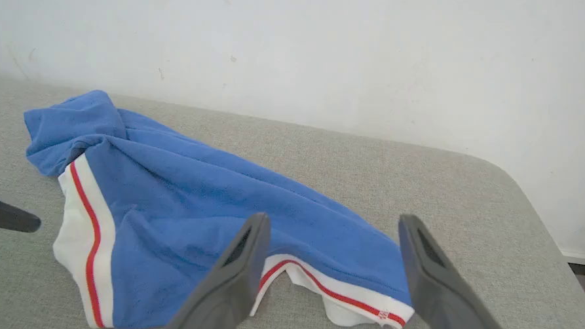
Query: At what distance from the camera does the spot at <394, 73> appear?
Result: 518 millimetres
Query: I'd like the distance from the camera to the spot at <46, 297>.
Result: 237 millimetres
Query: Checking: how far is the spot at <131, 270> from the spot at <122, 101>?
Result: 342 millimetres
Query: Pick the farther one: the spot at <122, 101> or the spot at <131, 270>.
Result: the spot at <122, 101>
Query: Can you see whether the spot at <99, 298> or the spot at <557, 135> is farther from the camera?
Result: the spot at <557, 135>
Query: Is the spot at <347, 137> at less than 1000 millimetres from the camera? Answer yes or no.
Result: yes
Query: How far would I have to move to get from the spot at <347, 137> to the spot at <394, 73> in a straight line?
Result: 139 millimetres
